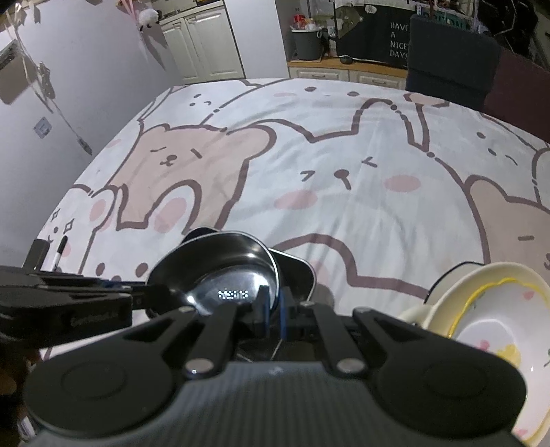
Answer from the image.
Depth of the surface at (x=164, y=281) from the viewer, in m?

0.195 m.

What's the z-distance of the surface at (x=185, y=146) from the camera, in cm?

Looks like 42.3 cm.

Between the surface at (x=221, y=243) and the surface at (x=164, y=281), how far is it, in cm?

My estimate is 5.8 cm.

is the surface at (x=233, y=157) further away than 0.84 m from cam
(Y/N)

N.

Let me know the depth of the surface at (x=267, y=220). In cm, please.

It's about 30.1 cm away.

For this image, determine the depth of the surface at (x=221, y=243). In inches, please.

Looks like 7.9 in.

